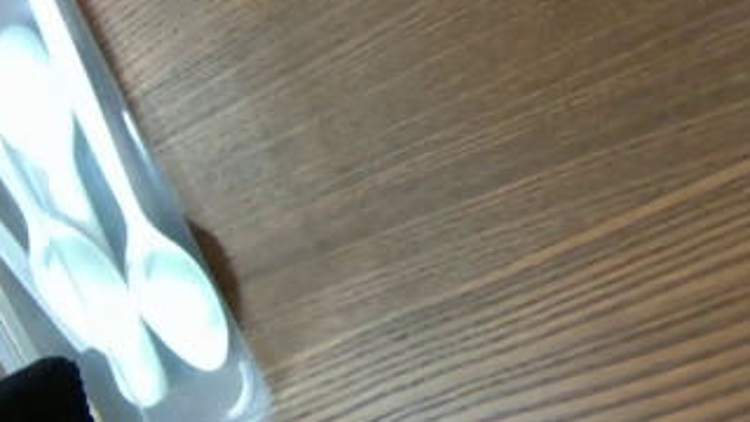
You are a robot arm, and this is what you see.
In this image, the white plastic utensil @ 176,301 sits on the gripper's left.
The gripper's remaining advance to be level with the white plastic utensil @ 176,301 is 0.170 meters.
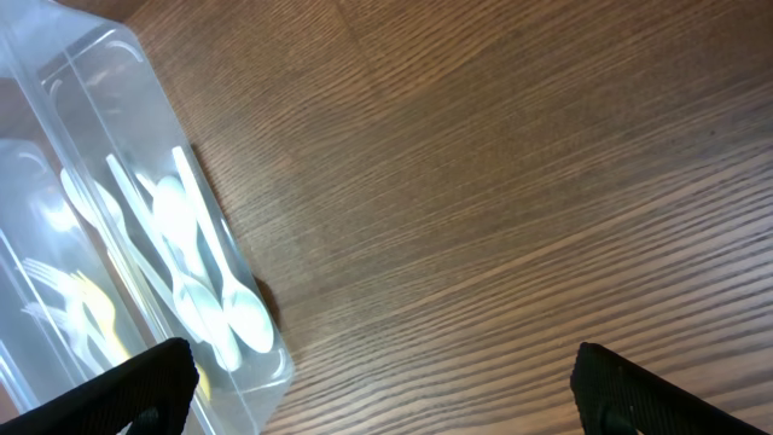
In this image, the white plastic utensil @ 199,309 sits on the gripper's left.
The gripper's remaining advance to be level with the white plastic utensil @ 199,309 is 0.181 meters.
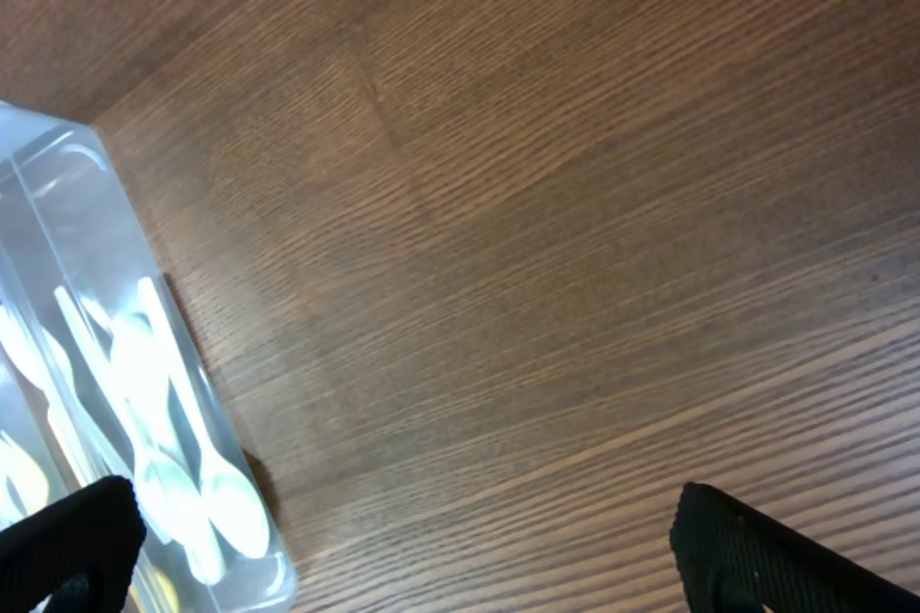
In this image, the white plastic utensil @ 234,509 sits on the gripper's left.
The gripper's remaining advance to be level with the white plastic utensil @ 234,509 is 0.162 meters.
